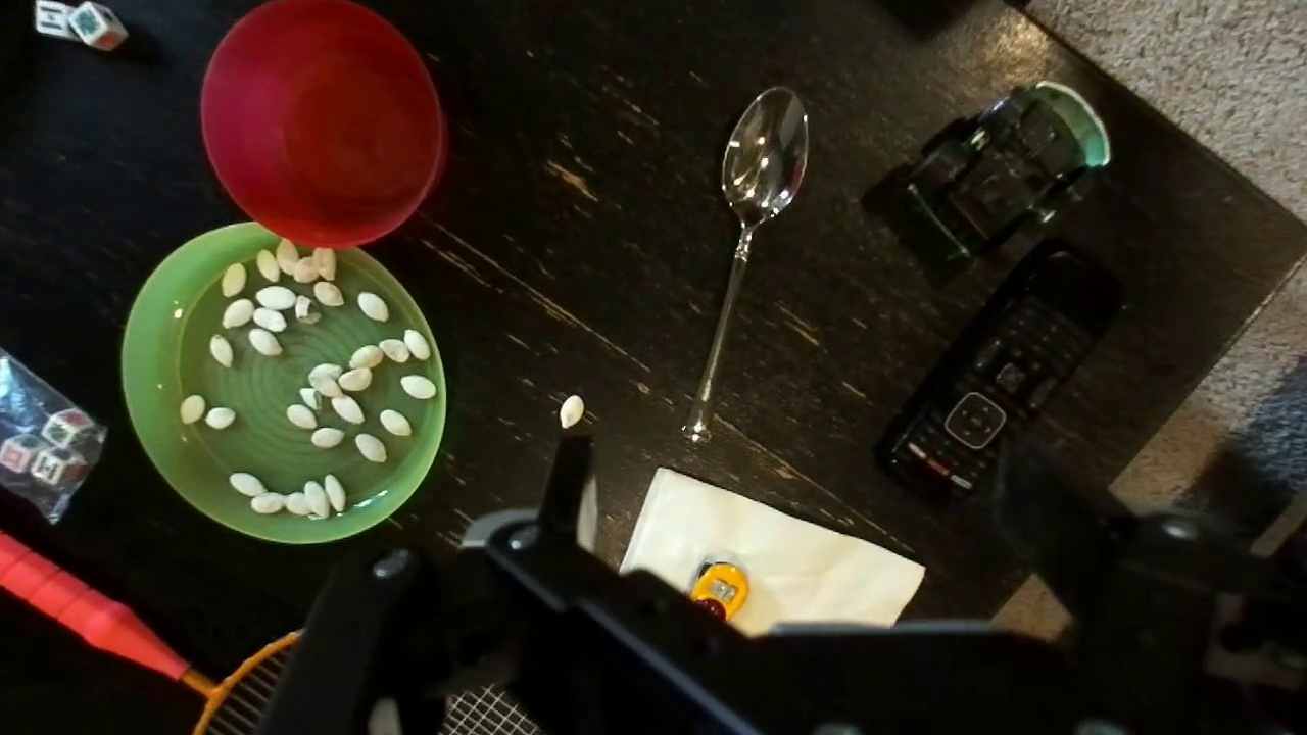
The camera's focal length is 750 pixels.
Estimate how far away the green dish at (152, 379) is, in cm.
42.0
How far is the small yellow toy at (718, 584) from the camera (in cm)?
44.4
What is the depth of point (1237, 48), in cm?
73.7
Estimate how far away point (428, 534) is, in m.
0.46
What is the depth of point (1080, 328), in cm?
39.2
